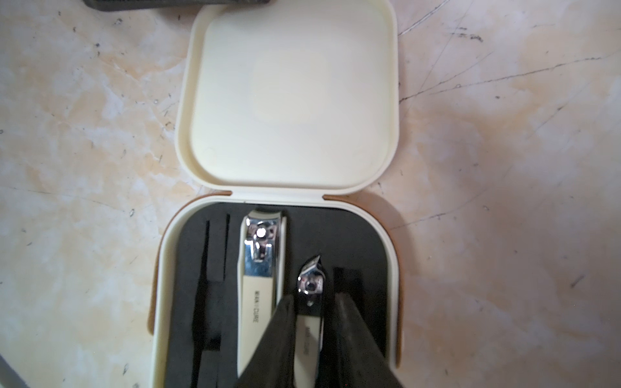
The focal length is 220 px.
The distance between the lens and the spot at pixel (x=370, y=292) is 107 mm.
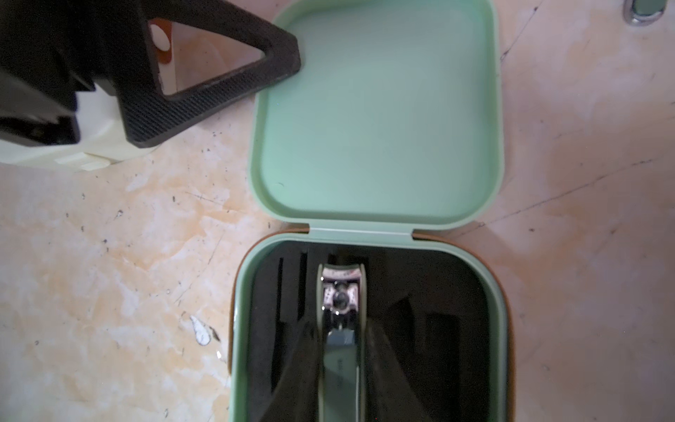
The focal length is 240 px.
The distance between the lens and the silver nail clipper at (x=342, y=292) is 96 mm.
